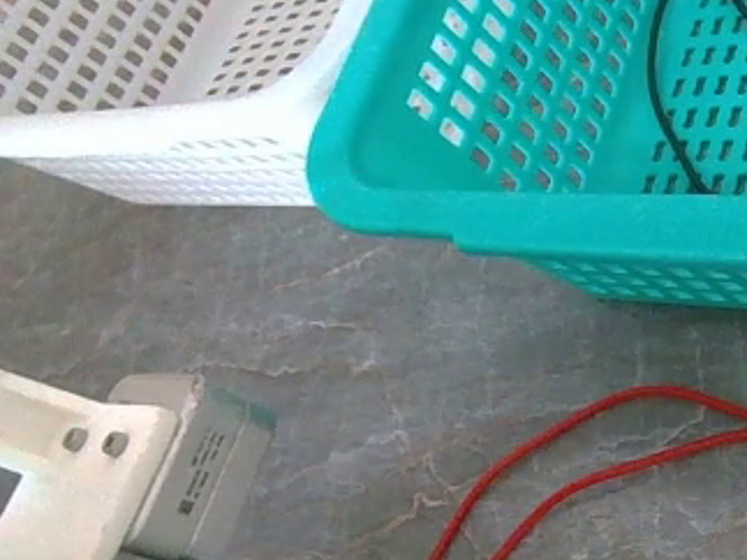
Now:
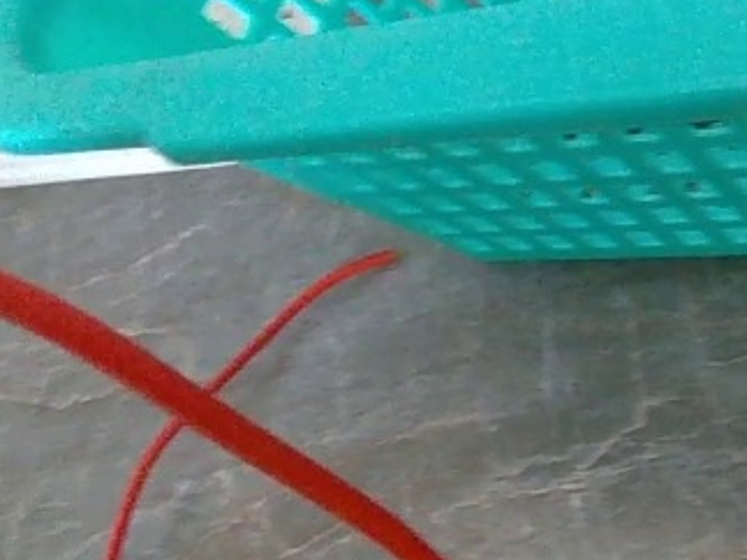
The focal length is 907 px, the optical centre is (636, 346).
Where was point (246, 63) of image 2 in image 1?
[512, 204]
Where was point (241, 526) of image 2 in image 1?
[415, 469]
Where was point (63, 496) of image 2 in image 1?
[278, 439]
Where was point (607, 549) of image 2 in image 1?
[673, 499]
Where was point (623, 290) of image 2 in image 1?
[694, 326]
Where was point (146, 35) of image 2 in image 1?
[410, 149]
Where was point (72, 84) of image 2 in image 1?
[399, 199]
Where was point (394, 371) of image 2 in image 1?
[528, 369]
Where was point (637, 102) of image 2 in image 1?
[729, 261]
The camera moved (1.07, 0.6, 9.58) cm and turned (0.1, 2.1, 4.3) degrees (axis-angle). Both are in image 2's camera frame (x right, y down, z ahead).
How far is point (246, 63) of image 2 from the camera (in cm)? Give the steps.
Match in image 1: (512, 204)
Lens distortion: small
Corrected for the turn = (512, 204) rotated by (-0.1, -2.1, -4.3) degrees = (468, 216)
Disparity in x = 468 − 246 = 222 px
Pixels from centre = 468 − 636 = -168 px
Depth = (focal length × move right − pixels from centre × move ahead) / disparity = (907 × 1.07 − (-168) × 9.58) / 222 = (970.49 − (-1609.44)) / 222 = 2579.93 / 222 = 11.6 cm
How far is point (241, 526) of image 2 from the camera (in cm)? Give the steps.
Match in image 1: (415, 469)
Lens distortion: small
Corrected for the turn = (415, 469) rotated by (-0.1, -2.1, -4.3) degrees = (389, 489)
Disparity in x = 389 − 241 = 148 px
Pixels from centre = 389 − 636 = -247 px
Depth = (focal length × move right − pixels from centre × move ahead) / disparity = (907 × 1.07 − (-247) × 9.58) / 148 = (970.49 − (-2366.26)) / 148 = 3336.75 / 148 = 22.5 cm
